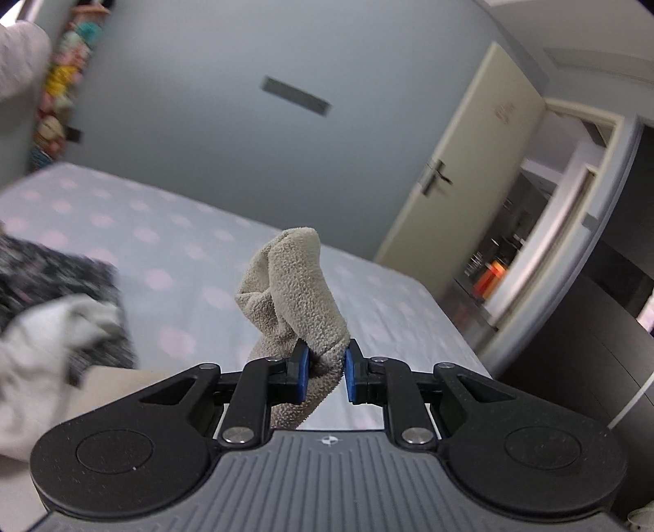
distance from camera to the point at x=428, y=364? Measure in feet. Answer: 2.6 feet
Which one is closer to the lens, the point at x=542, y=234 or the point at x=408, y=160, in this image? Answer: The point at x=408, y=160
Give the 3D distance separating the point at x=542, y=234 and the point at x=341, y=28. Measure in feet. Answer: 8.2 feet
